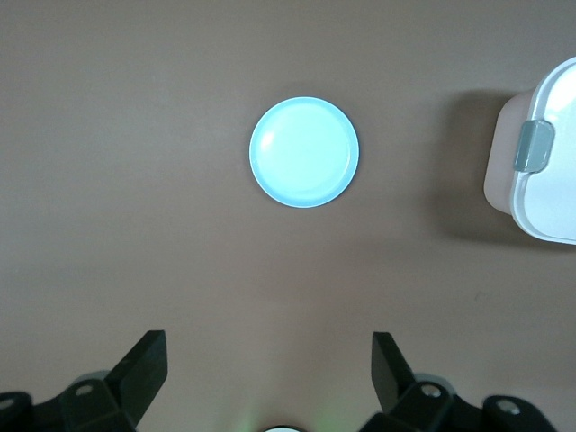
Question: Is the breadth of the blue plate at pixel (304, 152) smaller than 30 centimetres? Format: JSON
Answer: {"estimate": true}

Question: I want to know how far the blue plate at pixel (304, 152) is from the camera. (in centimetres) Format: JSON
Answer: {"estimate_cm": 60.3}

